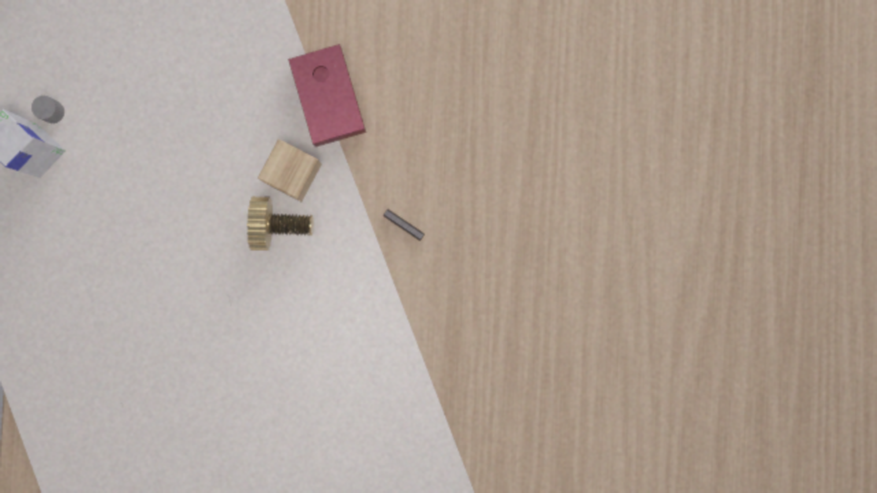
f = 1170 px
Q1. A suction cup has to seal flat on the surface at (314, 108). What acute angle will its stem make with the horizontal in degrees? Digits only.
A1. 90

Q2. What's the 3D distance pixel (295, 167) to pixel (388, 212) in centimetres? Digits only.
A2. 8

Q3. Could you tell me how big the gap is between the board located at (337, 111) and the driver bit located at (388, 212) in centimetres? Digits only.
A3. 6

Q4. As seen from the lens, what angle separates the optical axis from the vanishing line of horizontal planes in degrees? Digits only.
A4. 87

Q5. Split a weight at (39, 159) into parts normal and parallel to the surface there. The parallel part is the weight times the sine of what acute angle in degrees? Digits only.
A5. 90

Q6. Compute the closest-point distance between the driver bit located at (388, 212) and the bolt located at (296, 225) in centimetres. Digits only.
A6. 5

